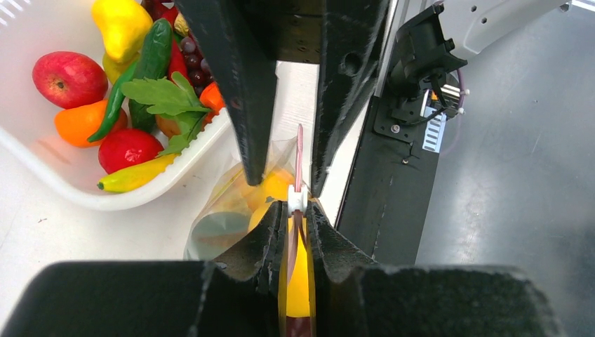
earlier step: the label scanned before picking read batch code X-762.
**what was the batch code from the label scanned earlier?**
the batch code was X-762.

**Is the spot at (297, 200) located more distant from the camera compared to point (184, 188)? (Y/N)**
N

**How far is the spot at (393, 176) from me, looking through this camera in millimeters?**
488

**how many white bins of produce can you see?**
there's one white bin.

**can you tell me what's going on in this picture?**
a close-up from a robot's wrist shows dark gripper fingers near a clear bag or container with something yellow inside, next to a white bin of colorful fruit and vegetables and another black robot part on the right.

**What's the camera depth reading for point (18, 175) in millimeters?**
443

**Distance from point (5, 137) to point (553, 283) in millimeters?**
769

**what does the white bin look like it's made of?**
smooth white plastic

